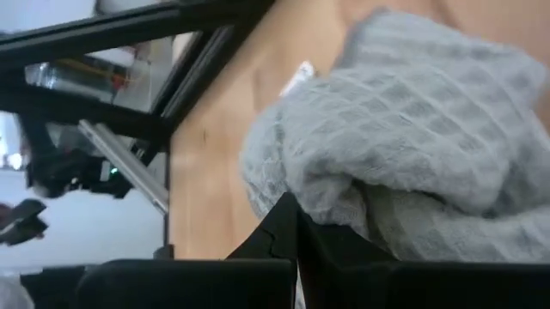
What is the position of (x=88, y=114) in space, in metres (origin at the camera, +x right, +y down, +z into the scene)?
(-0.226, -0.050, 0.338)

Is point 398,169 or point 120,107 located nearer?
point 398,169

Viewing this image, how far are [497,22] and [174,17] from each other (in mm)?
221

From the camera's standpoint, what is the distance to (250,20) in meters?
0.24

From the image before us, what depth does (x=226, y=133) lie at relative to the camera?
26.3 centimetres

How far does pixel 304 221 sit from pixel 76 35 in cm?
26.9

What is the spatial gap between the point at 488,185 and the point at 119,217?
8.464ft

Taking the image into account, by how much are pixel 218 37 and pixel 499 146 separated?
0.828 feet

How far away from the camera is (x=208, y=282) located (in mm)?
35

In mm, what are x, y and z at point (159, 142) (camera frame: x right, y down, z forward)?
(-163, -19, 400)

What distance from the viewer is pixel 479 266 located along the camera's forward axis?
36mm

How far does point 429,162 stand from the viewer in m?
0.07

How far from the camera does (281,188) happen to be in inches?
3.77

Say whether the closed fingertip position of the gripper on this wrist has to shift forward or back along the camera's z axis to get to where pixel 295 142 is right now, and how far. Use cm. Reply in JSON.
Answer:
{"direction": "back", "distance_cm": 2.3}

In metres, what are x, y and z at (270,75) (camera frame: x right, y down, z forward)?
(-0.002, -0.063, 0.220)

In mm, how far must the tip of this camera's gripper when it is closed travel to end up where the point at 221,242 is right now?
147

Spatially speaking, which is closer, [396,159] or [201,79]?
[396,159]

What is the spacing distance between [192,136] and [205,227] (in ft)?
0.40

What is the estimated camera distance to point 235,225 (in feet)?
0.73

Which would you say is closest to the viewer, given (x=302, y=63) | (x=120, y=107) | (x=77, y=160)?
(x=302, y=63)

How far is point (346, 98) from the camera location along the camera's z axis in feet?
0.29

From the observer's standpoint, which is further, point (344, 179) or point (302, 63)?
point (302, 63)

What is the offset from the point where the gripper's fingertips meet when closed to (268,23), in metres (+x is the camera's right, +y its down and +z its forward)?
(-0.014, -0.131, 0.127)

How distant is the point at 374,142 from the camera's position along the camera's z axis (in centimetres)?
7.3

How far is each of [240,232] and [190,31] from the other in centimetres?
17.7

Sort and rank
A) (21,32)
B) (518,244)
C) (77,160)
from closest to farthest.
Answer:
(518,244), (21,32), (77,160)

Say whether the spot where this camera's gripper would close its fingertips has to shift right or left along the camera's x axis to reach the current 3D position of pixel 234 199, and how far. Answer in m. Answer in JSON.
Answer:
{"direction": "left", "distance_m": 0.042}
